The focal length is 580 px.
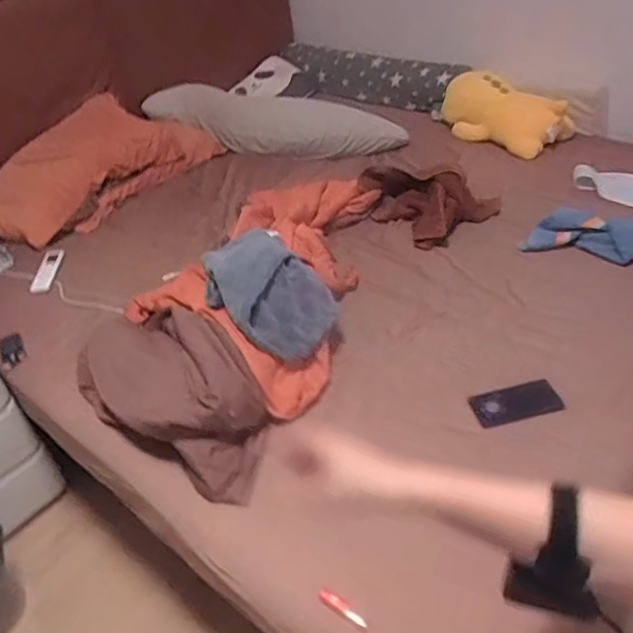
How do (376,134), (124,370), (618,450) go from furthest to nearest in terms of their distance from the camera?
(376,134) > (124,370) > (618,450)

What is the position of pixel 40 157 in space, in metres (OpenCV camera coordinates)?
(-0.854, -0.492, 1.792)

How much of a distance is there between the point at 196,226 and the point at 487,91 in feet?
3.382

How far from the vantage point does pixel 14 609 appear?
134.8 cm

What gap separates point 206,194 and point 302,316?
88.3cm

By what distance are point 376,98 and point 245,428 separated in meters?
1.758

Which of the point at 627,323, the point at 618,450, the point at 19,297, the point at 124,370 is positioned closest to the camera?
the point at 618,450

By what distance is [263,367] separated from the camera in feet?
3.630

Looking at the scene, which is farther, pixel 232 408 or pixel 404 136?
pixel 404 136

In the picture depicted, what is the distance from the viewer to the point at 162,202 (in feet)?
6.072

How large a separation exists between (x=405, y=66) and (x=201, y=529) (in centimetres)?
193.9

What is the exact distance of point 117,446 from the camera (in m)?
1.125

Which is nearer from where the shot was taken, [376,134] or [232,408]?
[232,408]

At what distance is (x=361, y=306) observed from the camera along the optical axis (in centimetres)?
133.8

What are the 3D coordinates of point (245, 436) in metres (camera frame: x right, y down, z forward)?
(-0.130, 0.218, 1.057)

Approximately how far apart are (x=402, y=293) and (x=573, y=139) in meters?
0.898

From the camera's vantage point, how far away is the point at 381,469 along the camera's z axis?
1.604 feet

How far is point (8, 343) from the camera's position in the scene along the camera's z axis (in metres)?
1.351

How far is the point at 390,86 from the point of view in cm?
230.9

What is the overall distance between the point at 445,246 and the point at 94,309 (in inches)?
35.46

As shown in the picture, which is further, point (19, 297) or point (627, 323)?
point (19, 297)

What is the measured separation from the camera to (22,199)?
179.4 centimetres

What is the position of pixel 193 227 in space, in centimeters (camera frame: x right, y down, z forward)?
(-37.2, -27.0, 175.1)
